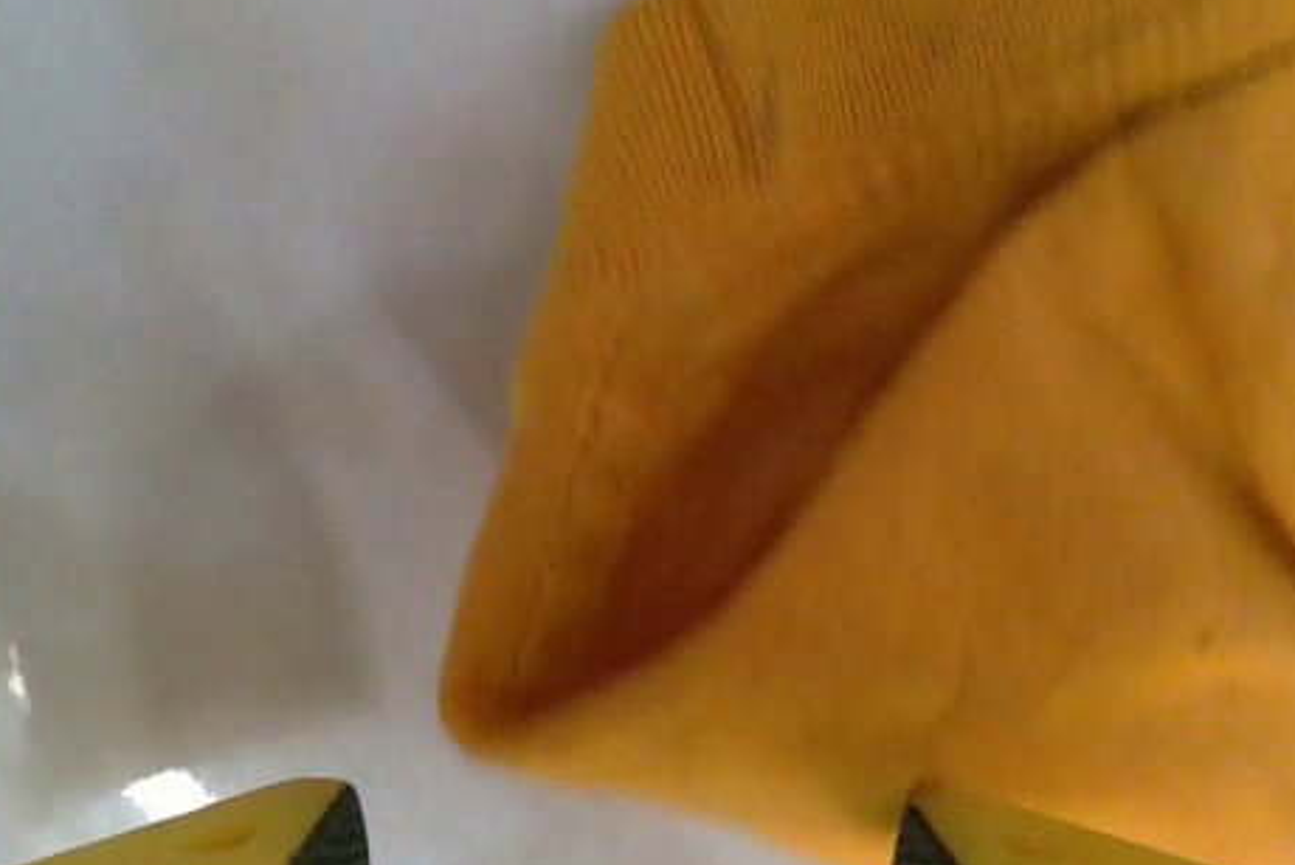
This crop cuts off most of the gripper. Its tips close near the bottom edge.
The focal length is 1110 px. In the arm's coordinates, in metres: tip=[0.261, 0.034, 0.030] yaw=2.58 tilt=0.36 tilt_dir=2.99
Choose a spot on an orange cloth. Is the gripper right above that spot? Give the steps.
Orange cloth: at (1028, 378)
Where the gripper would land: (606, 797)
Offset right in the picture ≈ 0.043 m
Offset up in the picture ≈ 0.034 m
Picture right, in the arm's axes = (cos(yaw), sin(yaw)) = (cos(2.58), sin(2.58)) = (-0.846, 0.533)
Picture up, in the arm's axes = (-sin(yaw), cos(yaw)) = (-0.533, -0.846)
Move = offset right * picture right + offset up * picture up = 0.043 * (-0.846, 0.533) + 0.034 * (-0.533, -0.846) = (-0.054, -0.006) m
New position = tip + move = (0.261, 0.034) + (-0.054, -0.006) = (0.207, 0.028) m
Length of the move = sqrt((-0.054)^2 + (-0.006)^2) = 0.054 m
Lined up (within 0.02 m)? 0.054 >= 0.02, so no
